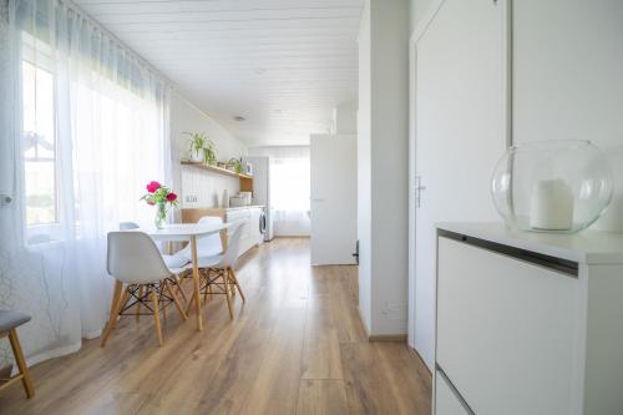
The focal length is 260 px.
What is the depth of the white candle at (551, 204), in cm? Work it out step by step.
Endpoints: (551, 178), (551, 231)
Physical span ≈ 11.2 cm
Apparent span = 231 - 178 = 53 px
Distance = focal length · physical span / apparent span = 260 · 11.2 / 53 = 54.9 cm
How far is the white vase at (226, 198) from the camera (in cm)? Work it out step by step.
Endpoints: (226, 189), (226, 208)
Physical span ≈ 39.7 cm
Apparent span = 208 - 189 = 19 px
Distance = focal length · physical span / apparent span = 260 · 39.7 / 19 = 543.3 cm
